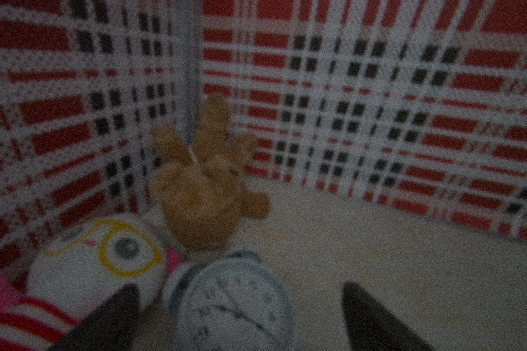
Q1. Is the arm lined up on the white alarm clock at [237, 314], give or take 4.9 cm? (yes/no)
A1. No

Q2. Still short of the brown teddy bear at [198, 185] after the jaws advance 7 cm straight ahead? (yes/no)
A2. Yes

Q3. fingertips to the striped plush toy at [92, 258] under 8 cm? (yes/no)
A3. No

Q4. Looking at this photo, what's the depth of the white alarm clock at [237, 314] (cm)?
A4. 18.5 cm

